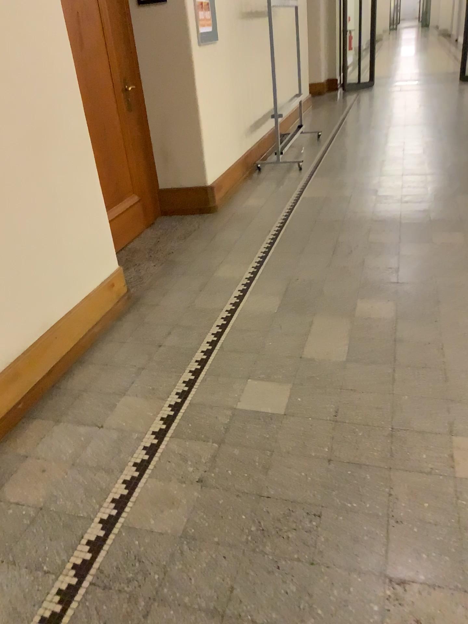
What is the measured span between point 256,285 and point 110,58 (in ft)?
6.19

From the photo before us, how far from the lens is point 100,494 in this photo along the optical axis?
1.75 meters

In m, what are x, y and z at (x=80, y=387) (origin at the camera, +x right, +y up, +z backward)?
(-0.68, -0.37, -2.31)

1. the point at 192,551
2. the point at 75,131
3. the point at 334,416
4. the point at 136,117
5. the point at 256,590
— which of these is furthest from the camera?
the point at 136,117

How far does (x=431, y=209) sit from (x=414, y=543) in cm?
293

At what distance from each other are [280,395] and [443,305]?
106 centimetres

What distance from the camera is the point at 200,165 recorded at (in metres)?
4.23

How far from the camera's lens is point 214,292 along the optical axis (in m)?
3.01

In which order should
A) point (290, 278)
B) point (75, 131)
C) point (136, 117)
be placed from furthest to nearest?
1. point (136, 117)
2. point (290, 278)
3. point (75, 131)

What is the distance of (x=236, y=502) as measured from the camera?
167 cm

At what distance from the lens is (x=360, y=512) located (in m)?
1.59

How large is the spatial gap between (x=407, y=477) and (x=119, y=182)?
2.87 meters

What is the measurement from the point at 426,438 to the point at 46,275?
1.71 m

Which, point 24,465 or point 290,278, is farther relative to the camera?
point 290,278

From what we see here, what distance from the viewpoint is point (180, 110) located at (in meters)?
4.03

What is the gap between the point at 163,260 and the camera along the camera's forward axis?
138 inches

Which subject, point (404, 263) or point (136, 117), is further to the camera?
point (136, 117)

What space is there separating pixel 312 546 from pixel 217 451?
0.50m

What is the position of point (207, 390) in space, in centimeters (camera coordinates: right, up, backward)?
(-11, -36, -221)

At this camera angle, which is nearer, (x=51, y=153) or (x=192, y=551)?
(x=192, y=551)

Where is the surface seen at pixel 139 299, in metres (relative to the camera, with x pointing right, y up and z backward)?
(-0.55, 0.03, -3.02)

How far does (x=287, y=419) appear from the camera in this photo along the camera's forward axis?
6.56 ft

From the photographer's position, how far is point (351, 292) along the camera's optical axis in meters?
2.85
